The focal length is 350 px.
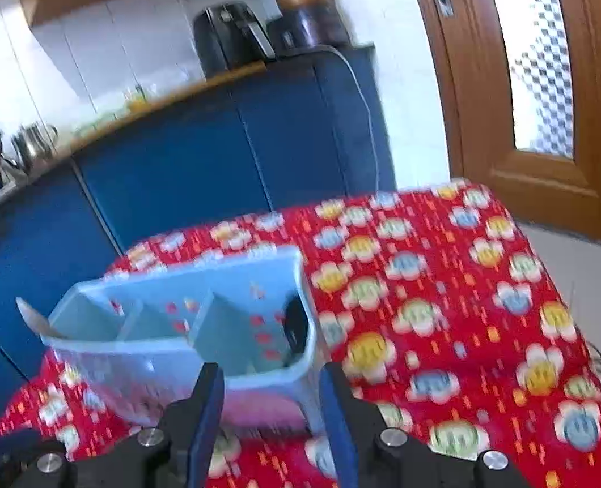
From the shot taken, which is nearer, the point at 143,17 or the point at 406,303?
the point at 406,303

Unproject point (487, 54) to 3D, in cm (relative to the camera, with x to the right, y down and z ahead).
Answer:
(70.5, -72.4, 102.3)

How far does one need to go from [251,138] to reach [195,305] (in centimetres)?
83.2

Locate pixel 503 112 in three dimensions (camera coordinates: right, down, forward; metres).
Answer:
(0.789, -0.526, 1.114)

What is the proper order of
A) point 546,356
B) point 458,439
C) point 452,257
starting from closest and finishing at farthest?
point 458,439, point 546,356, point 452,257

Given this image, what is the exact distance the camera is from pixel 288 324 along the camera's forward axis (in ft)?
0.71

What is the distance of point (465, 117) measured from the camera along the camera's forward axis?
123.3 centimetres

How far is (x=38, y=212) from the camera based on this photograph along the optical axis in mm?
581

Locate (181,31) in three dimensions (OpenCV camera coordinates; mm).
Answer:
(-471, -914, 1209)

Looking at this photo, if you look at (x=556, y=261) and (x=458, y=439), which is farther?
(x=556, y=261)

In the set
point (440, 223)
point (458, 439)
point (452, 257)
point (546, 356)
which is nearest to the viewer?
point (458, 439)

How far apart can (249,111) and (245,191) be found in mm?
238

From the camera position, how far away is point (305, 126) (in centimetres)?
113.2

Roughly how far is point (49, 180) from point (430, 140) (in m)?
1.40

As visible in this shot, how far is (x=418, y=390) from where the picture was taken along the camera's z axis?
0.737 ft

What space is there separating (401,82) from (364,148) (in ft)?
1.14

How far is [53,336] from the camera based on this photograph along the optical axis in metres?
0.19

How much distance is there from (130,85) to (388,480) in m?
1.41

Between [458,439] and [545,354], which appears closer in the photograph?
[458,439]

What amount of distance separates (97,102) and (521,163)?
162.4cm

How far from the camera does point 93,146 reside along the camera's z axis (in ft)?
2.13

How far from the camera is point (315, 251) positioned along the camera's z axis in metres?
0.39

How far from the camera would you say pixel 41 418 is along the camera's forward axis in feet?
0.83
